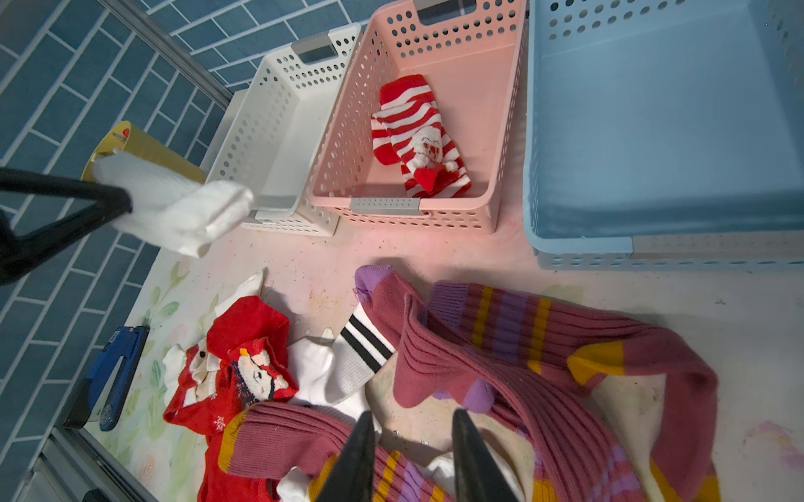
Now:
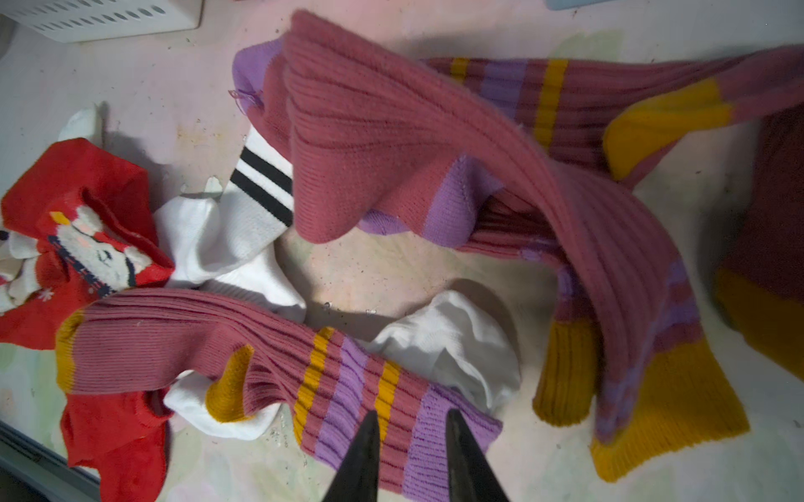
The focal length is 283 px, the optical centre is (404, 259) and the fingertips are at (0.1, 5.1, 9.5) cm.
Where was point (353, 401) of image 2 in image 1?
out of view
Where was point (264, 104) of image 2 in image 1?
[373, 302]
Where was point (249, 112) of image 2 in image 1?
[363, 303]
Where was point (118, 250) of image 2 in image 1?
[270, 375]
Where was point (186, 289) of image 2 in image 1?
[305, 407]
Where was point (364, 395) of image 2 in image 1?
out of view
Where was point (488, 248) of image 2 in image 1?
[501, 419]
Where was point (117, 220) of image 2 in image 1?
[275, 357]
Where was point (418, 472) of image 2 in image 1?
out of view
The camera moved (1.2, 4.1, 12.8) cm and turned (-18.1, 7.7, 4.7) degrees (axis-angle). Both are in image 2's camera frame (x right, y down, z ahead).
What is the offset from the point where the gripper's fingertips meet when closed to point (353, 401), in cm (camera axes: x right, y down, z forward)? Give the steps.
In image 1: out of view, so can't triangulate
Estimated depth: about 16.8 cm
Right of the camera: about -3.1 cm
Down from the camera: about 7.9 cm
Offset = (right, down, depth) - fingertips = (-3.1, 7.9, 16.8) - (0.1, 5.1, 9.5) = (-3.2, 2.8, 7.3) cm
Between the fingers? no
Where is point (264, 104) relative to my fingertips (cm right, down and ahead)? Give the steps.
In image 1: (373, 302)
Lens distortion: small, but non-square pixels can throw off triangulation
Estimated depth: about 18.2 cm
Right of the camera: about -9.0 cm
Down from the camera: about -9.3 cm
Offset = (right, down, depth) - fingertips = (-9.0, -9.3, 18.2) - (0.1, 5.1, 9.5) = (-9.1, -14.4, 8.7) cm
Between the fingers? no
